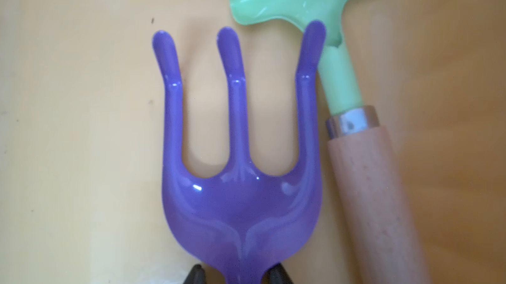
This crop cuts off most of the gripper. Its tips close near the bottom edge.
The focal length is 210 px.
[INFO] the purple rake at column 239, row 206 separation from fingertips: 1.2 in.
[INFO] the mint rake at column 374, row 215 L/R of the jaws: Right.
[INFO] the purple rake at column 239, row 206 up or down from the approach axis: Up.
